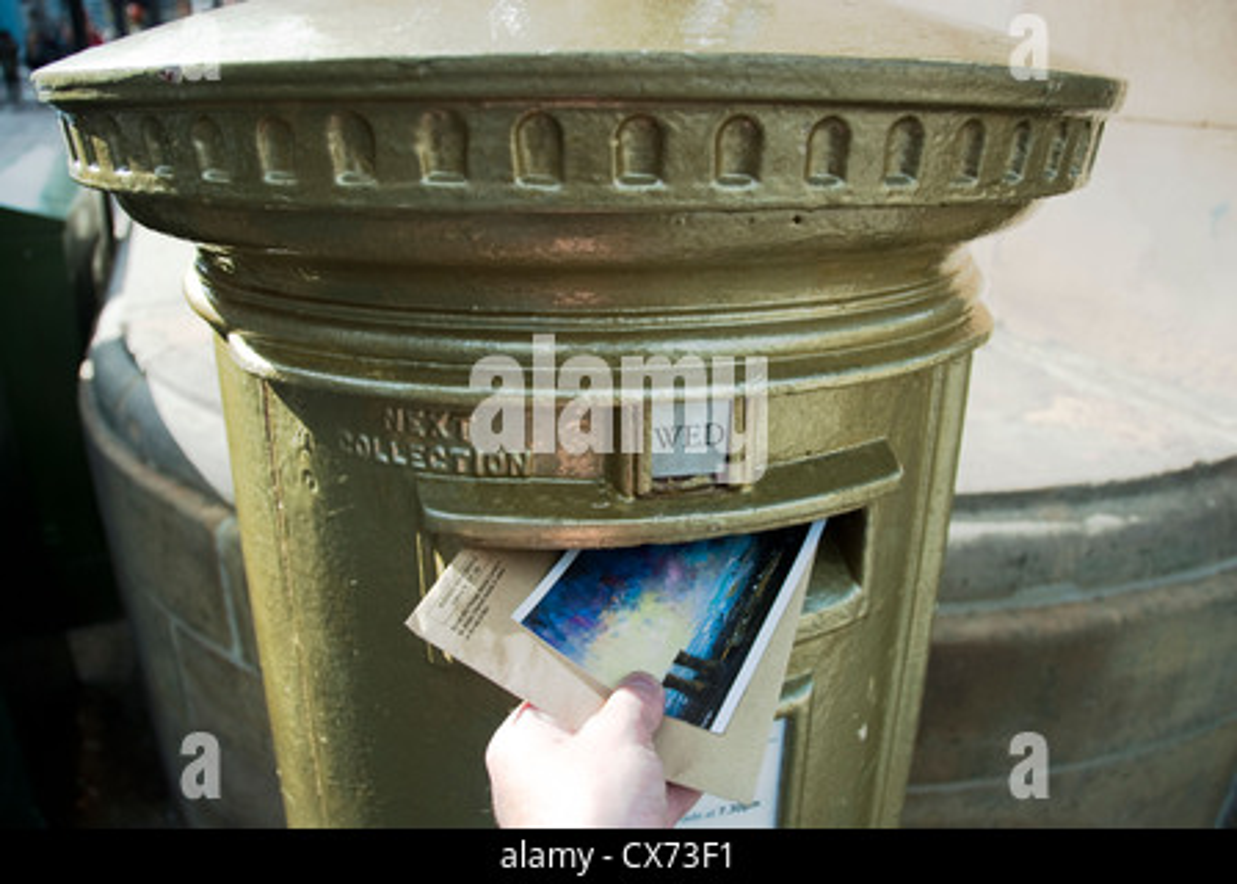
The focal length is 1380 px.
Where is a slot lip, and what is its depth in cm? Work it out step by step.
Pixel: (655, 512)
Edge pixels: (429, 523), (898, 484)
Size in pixels = sqrt((898 - 429)**2 + (523 - 484)**2) = 471 px
Real size ~ 24.3 cm
Distance from the camera = focal length * real size / size in pixels = 1380 * 24.3 / 471 = 71.2 cm
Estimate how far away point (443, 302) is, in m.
0.680
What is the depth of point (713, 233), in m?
0.636
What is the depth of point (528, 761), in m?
0.730
